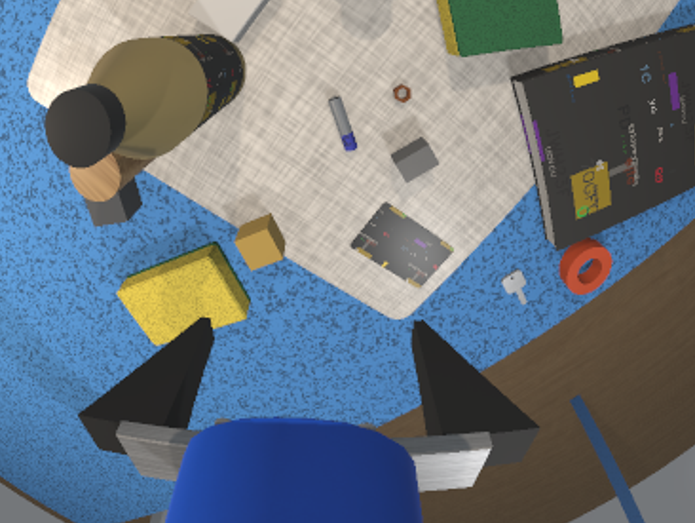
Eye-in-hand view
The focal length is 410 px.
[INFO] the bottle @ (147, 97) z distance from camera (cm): 15
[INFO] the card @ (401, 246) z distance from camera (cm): 38
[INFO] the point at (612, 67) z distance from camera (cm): 27
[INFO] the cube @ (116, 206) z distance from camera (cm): 30
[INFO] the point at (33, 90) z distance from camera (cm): 27
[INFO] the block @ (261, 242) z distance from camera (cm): 33
